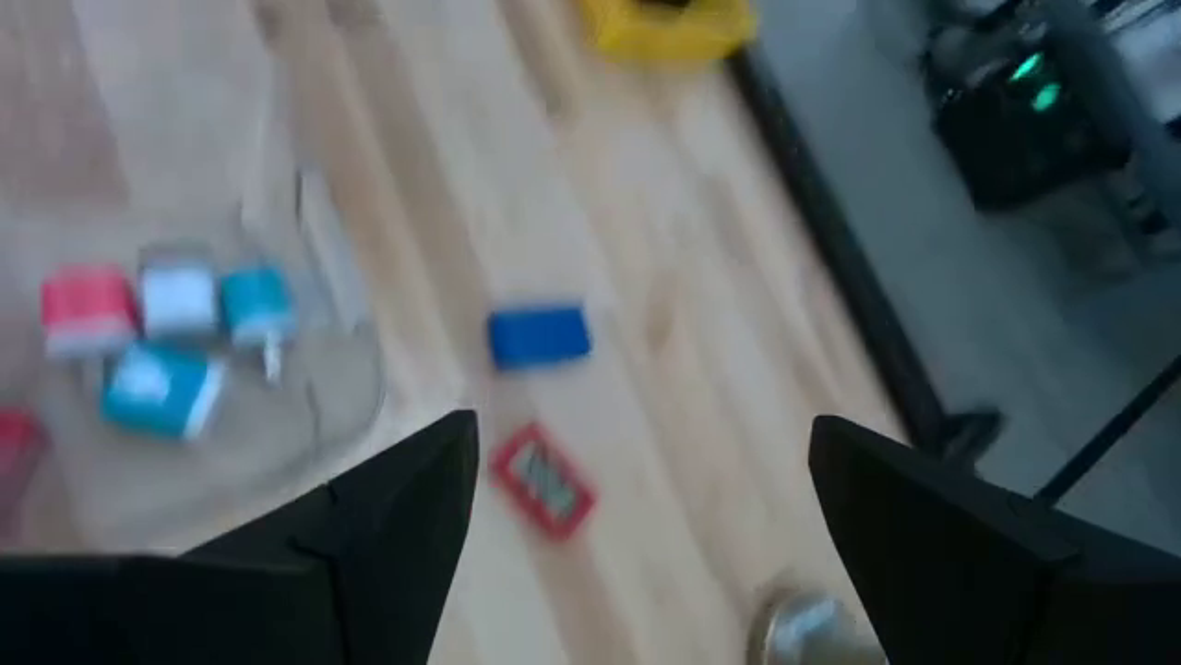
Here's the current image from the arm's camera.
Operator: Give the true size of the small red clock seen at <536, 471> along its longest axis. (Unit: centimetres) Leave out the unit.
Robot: 6.2
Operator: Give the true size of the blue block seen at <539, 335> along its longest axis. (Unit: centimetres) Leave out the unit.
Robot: 6.4
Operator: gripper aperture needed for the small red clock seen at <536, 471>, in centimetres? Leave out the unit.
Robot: 3.9
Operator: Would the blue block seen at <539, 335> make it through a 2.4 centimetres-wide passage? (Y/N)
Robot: N
